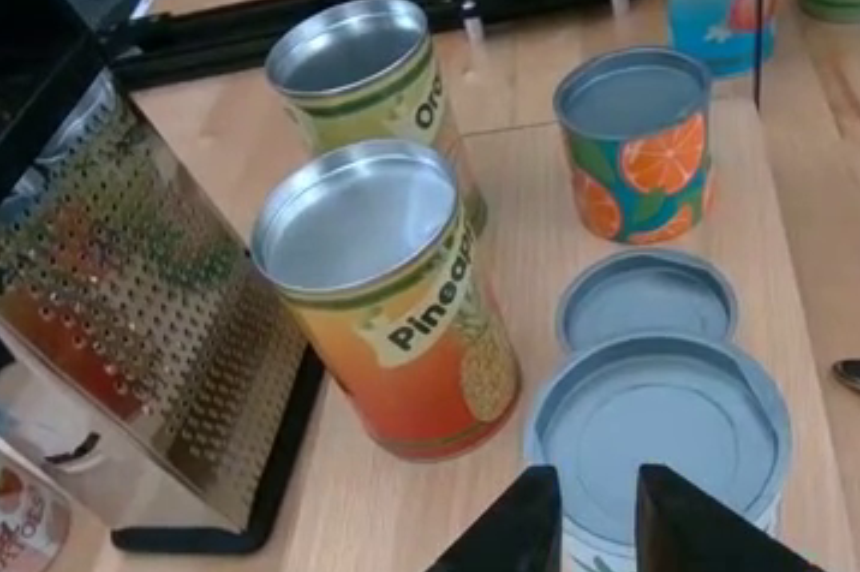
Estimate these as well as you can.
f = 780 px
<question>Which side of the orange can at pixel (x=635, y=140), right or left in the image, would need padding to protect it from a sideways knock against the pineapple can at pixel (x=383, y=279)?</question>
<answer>Left</answer>
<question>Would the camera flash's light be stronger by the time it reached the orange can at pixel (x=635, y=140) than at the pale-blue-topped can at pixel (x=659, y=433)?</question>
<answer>No</answer>
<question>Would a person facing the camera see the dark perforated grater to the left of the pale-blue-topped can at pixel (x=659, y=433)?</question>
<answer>No</answer>
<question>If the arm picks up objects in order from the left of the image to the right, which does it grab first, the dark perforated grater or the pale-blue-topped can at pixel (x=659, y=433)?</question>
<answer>The dark perforated grater</answer>
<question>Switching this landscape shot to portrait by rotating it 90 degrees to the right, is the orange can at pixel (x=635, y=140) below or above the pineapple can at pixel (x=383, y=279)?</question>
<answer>Below</answer>
